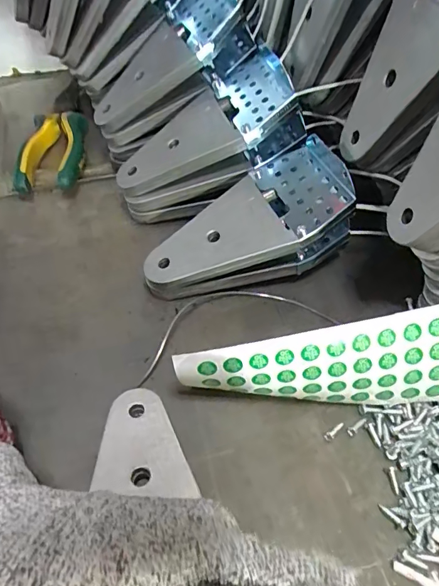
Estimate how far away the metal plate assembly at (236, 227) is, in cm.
29.7
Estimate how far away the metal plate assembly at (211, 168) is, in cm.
32.5
